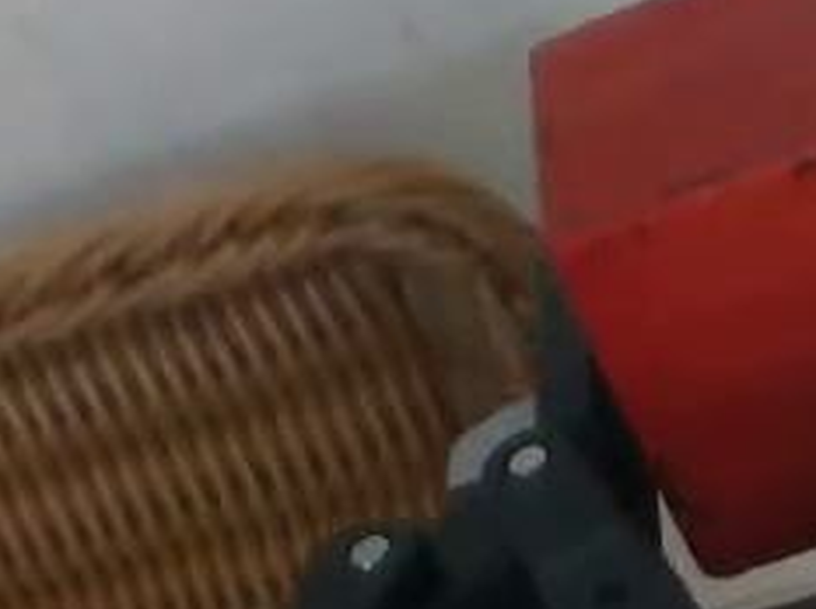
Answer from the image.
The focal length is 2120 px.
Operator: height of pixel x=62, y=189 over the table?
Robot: 0 millimeters.
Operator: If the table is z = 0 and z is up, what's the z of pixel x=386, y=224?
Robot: 63 millimeters.
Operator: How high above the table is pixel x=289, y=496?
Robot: 15 millimeters.
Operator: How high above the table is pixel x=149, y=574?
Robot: 16 millimeters.
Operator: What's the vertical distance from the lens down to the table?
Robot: 362 millimeters.
